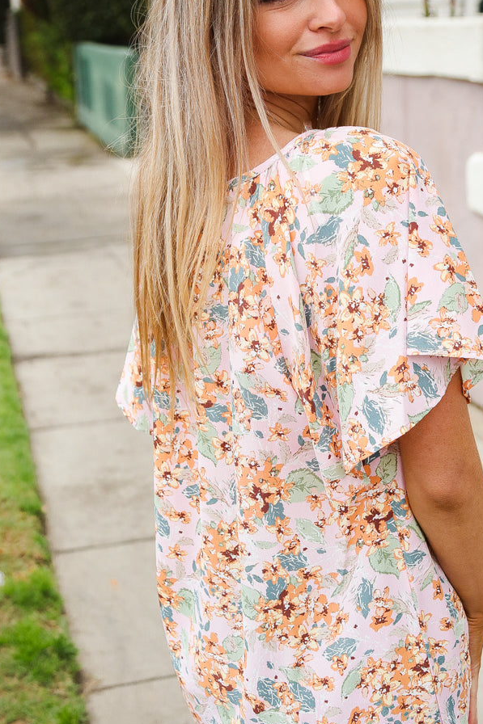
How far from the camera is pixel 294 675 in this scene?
1.27 metres

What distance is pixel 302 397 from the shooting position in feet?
3.89

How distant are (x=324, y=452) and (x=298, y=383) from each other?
91 millimetres

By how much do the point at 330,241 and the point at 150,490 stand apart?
3186mm

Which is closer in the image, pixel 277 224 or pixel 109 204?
pixel 277 224

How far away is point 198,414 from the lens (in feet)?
4.35

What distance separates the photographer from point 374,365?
1.13m

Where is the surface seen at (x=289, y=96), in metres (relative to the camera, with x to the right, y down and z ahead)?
(0.06, -0.34, 1.33)

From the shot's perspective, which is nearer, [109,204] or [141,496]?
[141,496]

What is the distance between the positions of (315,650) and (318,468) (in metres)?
0.22

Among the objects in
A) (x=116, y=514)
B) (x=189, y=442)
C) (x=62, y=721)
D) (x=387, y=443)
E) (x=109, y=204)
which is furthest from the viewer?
(x=109, y=204)

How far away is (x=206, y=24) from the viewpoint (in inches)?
47.6

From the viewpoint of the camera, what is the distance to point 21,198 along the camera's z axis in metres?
10.1

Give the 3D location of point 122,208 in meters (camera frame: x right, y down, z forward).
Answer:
(-1.10, -1.43, 9.57)

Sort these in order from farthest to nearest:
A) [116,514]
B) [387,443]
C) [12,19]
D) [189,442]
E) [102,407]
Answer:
[12,19], [102,407], [116,514], [189,442], [387,443]

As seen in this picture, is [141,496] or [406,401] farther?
[141,496]

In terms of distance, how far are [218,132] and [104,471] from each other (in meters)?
3.28

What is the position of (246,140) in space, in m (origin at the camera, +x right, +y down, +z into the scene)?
(0.01, -0.26, 1.23)

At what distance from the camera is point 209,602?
138 cm

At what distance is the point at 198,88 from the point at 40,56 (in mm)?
19289

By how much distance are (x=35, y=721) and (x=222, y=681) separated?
1.62 meters

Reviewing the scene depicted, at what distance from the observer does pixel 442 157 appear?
4.86 m

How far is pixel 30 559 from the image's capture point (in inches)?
144
